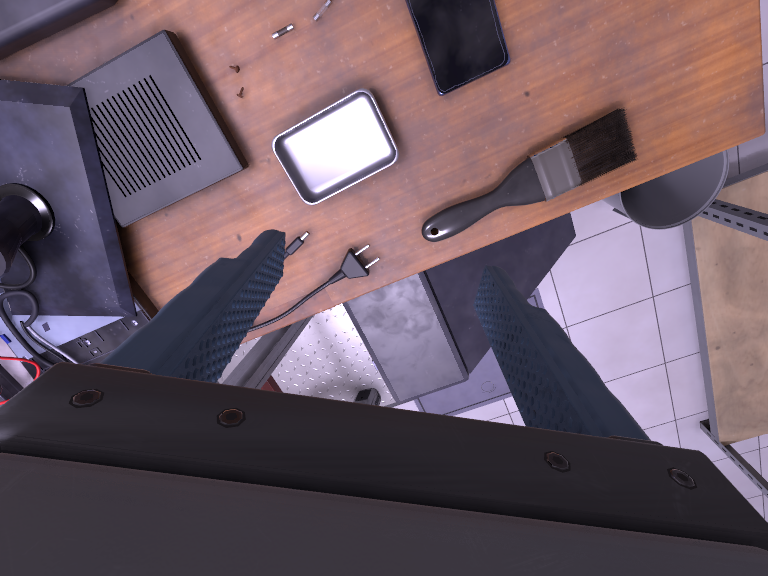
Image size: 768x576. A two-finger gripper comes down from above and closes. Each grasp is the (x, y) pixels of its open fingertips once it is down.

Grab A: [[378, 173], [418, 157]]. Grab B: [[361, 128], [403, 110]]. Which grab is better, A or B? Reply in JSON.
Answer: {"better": "B", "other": "finger_hits_object"}

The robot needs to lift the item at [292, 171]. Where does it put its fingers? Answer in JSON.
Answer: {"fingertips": [[314, 104], [358, 188]]}

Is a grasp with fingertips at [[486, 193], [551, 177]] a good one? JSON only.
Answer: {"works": false, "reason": "too_narrow"}

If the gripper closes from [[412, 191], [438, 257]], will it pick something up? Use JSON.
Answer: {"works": false, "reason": "off_balance"}

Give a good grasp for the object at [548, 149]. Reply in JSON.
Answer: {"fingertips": [[507, 155], [528, 213]]}

